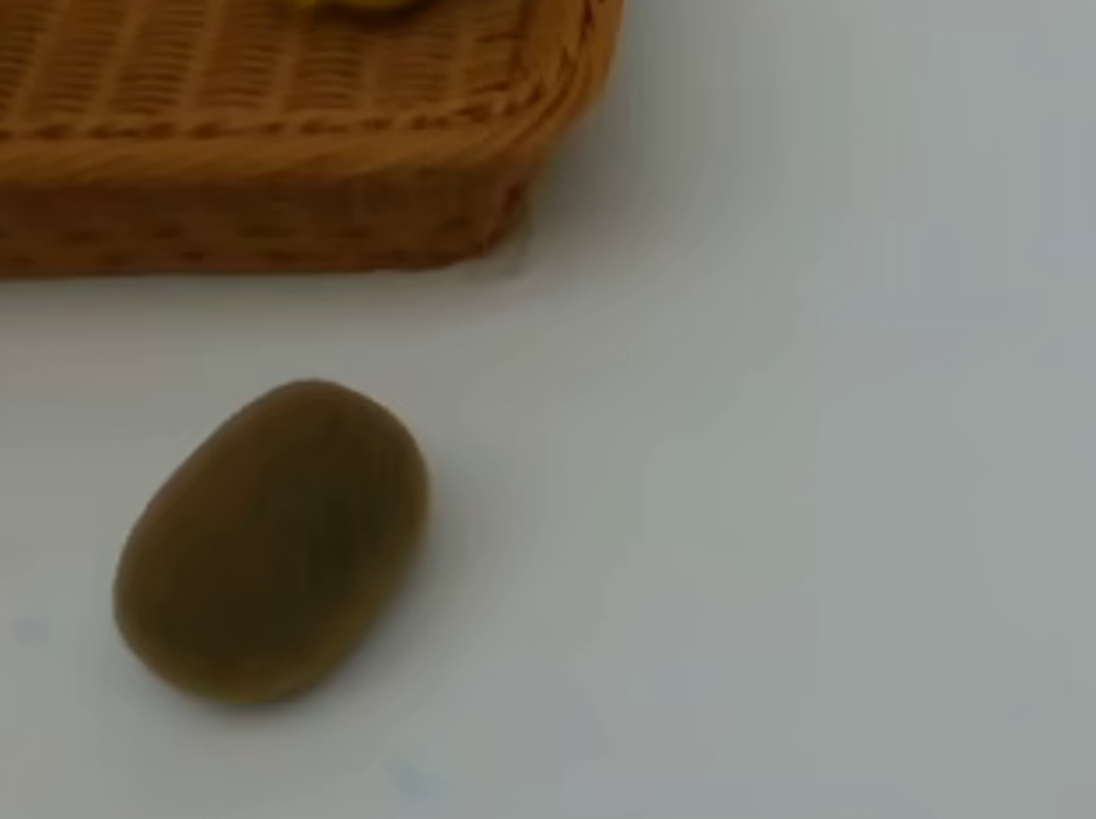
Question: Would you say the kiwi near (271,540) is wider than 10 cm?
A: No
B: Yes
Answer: A: No

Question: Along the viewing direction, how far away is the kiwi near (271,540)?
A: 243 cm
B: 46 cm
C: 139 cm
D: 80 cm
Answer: B: 46 cm

